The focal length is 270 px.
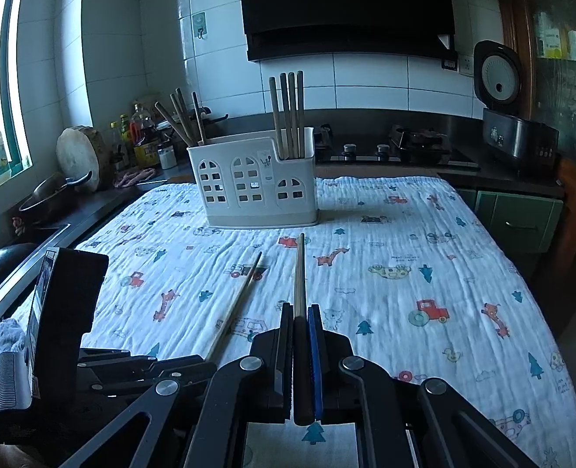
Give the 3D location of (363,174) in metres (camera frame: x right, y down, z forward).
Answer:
(0.180, -0.144, 0.623)

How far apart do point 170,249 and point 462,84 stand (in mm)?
1307

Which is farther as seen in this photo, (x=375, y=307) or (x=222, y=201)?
(x=222, y=201)

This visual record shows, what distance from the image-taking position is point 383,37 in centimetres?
84.5

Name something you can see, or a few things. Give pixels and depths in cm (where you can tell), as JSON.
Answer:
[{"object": "white utensil holder", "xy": [254, 184], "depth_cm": 39.6}, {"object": "cloth-covered table", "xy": [429, 253], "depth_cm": 32.1}, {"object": "rice cooker", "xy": [498, 79], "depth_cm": 70.9}, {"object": "pan", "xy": [49, 197]}]

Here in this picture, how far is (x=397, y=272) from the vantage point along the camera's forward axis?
29.7cm

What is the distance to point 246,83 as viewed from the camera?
111.6 cm

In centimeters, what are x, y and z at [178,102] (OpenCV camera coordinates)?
(-18.0, -21.6, 37.7)

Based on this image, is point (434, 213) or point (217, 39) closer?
point (434, 213)

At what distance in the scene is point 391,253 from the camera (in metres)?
0.328

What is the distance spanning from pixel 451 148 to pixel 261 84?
870 millimetres

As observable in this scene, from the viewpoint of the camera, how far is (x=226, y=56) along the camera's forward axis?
105.6 cm

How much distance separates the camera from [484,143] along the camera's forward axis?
80.0 cm

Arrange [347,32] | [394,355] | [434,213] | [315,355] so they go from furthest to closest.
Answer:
[347,32] → [434,213] → [394,355] → [315,355]

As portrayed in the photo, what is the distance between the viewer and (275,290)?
29.8 cm

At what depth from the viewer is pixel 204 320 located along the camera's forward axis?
0.874ft

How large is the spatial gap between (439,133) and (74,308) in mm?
1044

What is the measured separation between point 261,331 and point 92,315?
0.171 metres
